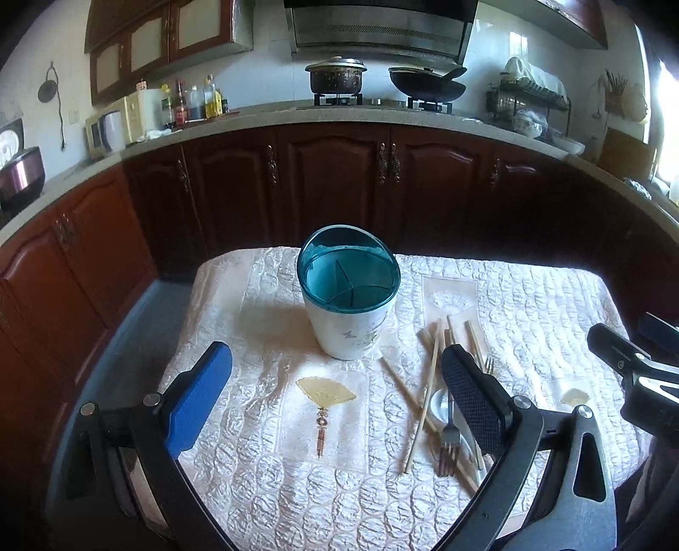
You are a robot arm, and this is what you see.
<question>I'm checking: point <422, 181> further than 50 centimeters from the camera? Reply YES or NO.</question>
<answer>YES</answer>
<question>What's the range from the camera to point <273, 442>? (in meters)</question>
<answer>0.244 meters.</answer>
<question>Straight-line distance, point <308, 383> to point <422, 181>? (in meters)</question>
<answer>Around 0.814 meters, point to point.</answer>
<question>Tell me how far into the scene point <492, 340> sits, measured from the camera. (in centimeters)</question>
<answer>That's 34.6 centimeters.</answer>
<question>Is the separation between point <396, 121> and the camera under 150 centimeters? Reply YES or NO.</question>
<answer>YES</answer>
